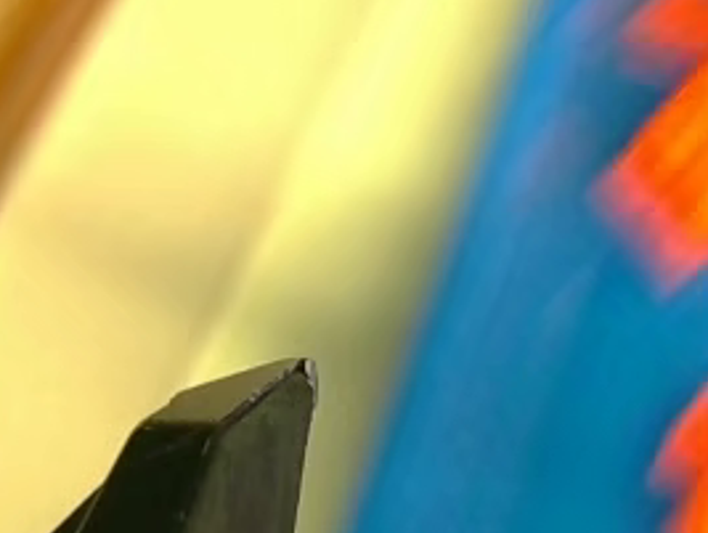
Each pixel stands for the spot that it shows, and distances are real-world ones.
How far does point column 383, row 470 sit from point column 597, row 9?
Around 12.8 cm
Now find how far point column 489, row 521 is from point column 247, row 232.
Around 11.0 cm
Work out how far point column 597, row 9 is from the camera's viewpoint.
Around 25.5 cm
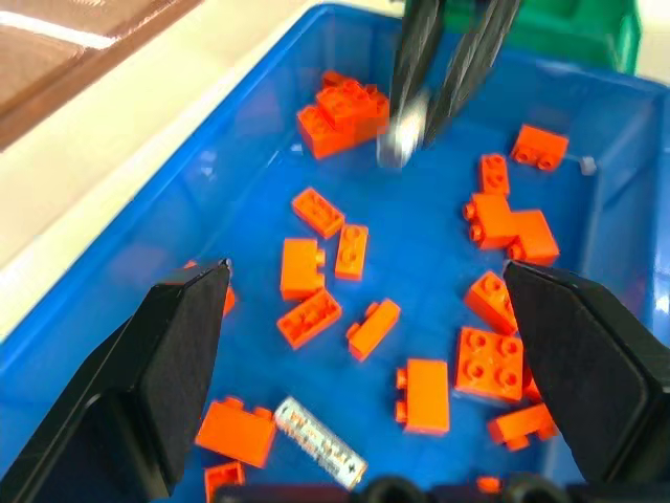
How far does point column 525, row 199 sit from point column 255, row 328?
Around 17.7 cm
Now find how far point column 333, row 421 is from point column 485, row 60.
Around 16.6 cm
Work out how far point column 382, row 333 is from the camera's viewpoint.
Around 20.1 cm
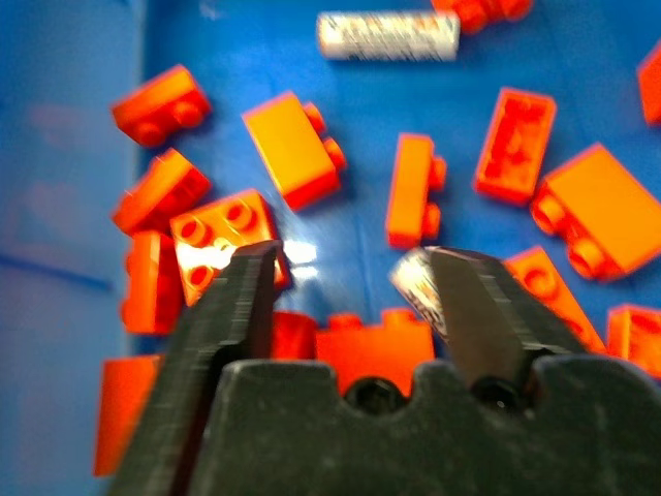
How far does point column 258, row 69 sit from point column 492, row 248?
Around 10.6 cm
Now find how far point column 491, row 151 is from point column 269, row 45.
Around 9.4 cm
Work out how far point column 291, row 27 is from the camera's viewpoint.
Around 15.8 cm
